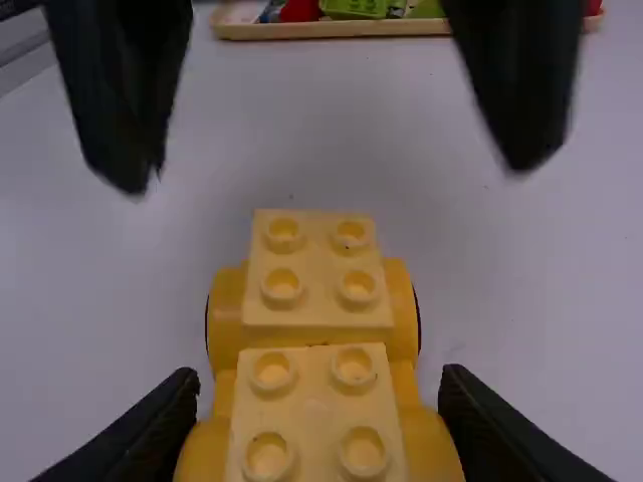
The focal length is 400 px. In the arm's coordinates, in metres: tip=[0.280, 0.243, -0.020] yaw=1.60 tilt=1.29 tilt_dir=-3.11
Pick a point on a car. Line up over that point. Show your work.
Car: at (316, 401)
Spot straight below the gripper: (325, 390)
Offset right in the picture ≈ -0.001 m
Offset up in the picture ≈ -0.010 m
Picture right, in the arm's axes = (cos(yaw), sin(yaw)) = (cos(1.60), sin(1.60)) = (-0.029, 1.000)
Picture up, in the arm's axes = (-sin(yaw), cos(yaw)) = (-1.000, -0.029)
Move = offset right × picture right + offset up × picture up = -0.001 × (-0.029, 1.000) + (-0.010) × (-1.000, -0.029) = (0.010, -0.001) m
Goal = tip + move = (0.280, 0.243) + (0.010, -0.001) = (0.290, 0.242) m
Distance to move = √(0.010² + (-0.001)²) = 0.010 m
Lined up to begin with (within 0.02 m)? 0.010 < 0.02, so yes
